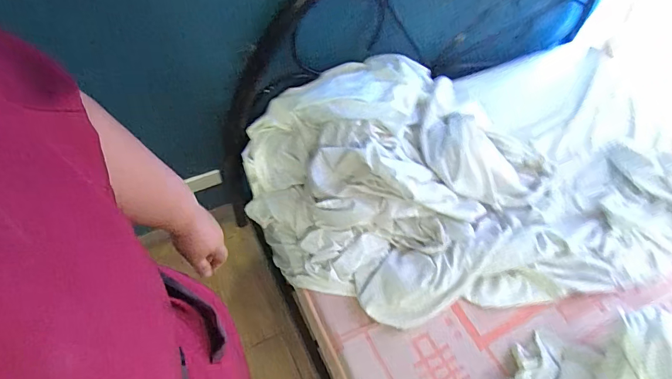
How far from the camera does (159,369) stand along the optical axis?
0.685ft

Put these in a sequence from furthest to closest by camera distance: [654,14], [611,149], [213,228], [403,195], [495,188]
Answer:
[654,14] → [611,149] → [495,188] → [403,195] → [213,228]

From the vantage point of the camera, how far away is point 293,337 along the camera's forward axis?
1.37 metres

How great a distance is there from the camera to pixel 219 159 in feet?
4.16

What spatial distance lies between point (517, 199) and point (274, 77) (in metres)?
0.74

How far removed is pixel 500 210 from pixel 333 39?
639 mm

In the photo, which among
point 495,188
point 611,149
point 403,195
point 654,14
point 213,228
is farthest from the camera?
point 654,14

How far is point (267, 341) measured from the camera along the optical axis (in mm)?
1376

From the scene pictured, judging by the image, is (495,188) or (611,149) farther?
(611,149)

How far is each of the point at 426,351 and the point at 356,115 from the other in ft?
1.85

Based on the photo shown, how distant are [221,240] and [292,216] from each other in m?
0.39

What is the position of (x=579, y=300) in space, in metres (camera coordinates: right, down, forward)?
(0.630, 0.288, 1.077)

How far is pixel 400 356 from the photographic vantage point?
923 mm

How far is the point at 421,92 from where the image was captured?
1.05m

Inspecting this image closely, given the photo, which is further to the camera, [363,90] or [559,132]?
[559,132]

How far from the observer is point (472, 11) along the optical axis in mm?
1201

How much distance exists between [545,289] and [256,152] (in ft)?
2.63

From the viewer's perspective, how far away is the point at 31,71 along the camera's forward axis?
232mm

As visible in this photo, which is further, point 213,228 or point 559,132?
point 559,132

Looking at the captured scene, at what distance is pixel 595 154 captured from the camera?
1.30 m

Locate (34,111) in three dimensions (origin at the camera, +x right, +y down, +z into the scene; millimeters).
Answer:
(-168, -44, 215)

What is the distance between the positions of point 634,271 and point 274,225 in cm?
93.6

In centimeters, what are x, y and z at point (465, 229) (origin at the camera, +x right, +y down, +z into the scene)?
(31.9, 10.0, 101.6)
